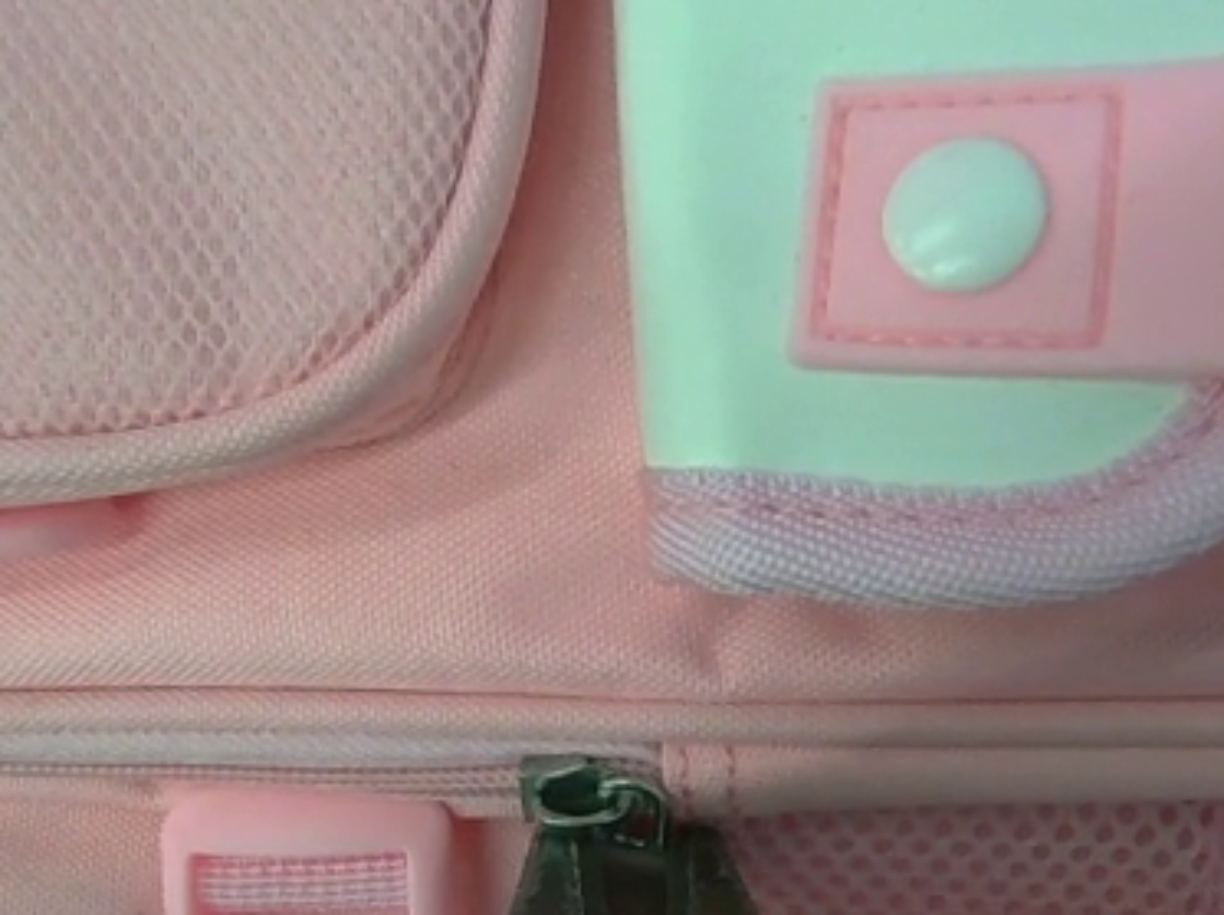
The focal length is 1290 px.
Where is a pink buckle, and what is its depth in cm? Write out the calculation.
Pixel: (1120, 221)
Endpoints: (1183, 63), (1189, 375)
Size in pixels = sqrt((1189 - 1183)^2 + (375 - 63)^2) = 312 px
Physical size ≈ 2.5 cm
Depth = focal length * physical size / size in pixels = 1290 * 2.5 / 312 = 10.3 cm
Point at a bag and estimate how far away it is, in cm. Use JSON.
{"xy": [123, 408], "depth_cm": 13.4}
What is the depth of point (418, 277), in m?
0.127
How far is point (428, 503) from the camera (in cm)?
14.2
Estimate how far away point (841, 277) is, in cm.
11.3
